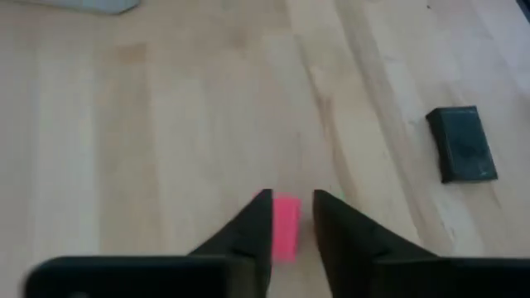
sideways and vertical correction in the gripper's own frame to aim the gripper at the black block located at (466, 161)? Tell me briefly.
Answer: Shift 0.143 m to the right and 0.021 m down.
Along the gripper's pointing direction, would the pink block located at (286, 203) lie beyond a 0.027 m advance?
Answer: yep
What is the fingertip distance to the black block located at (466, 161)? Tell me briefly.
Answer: Close to 0.172 m.
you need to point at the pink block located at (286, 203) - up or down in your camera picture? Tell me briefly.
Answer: Go down.
